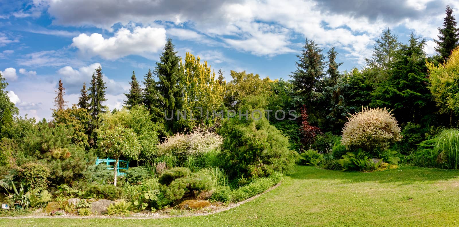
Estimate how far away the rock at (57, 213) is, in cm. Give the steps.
Endpoints: (50, 213), (65, 212)
Physical size ≈ 40.4 cm
Size in pixels = √((65 − 50)² + (213 − 212)²) = 15 px
Focal length ≈ 270 px
Depth = focal length × physical size / size in pixels = 270 × 40.4 / 15 = 727.2 cm
